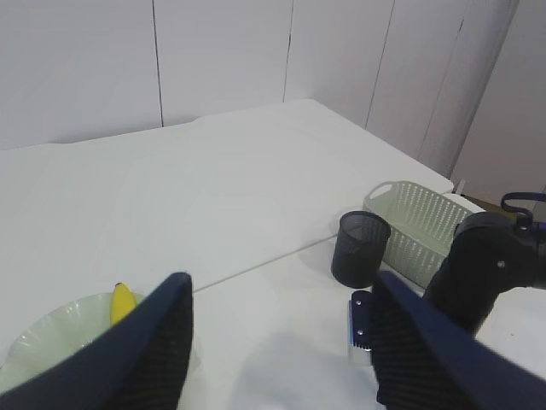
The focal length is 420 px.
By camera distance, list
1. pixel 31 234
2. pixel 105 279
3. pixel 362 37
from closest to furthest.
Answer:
pixel 105 279 < pixel 31 234 < pixel 362 37

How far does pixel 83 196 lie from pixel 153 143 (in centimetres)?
25.8

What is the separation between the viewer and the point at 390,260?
2.442ft

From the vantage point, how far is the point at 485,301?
43.6 cm

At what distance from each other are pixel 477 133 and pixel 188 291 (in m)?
2.072

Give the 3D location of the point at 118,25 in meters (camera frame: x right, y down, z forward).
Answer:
(-0.357, -0.382, 0.973)

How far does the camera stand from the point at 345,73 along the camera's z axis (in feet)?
4.653

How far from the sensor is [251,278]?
0.709 metres

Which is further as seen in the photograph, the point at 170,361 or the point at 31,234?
the point at 31,234

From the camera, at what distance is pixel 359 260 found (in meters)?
0.672

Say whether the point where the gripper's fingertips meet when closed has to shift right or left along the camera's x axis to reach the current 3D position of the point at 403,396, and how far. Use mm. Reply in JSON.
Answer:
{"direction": "right", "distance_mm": 26}

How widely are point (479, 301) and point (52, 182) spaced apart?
2.719ft

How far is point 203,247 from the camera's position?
76.5cm

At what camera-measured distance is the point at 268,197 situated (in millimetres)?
906

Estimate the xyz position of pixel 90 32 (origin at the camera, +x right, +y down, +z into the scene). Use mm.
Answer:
(-411, -356, 951)

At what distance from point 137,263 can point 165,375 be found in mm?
664

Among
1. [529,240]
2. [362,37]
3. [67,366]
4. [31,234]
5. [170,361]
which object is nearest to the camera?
[67,366]

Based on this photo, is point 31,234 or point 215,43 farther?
point 215,43

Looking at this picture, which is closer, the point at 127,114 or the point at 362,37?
the point at 127,114

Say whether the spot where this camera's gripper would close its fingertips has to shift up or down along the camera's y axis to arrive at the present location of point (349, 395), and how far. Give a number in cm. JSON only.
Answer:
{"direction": "down", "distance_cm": 23.5}

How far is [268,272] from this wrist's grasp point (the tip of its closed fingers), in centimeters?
61.3

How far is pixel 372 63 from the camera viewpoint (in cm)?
145.9

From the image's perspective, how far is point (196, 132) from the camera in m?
1.125

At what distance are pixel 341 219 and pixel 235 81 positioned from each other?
2.211 feet

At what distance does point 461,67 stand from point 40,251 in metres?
1.664

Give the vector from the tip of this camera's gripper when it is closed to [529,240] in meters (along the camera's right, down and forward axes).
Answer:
(0.240, 0.015, 0.281)

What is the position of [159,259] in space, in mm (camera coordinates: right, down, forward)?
(-199, 118, 731)
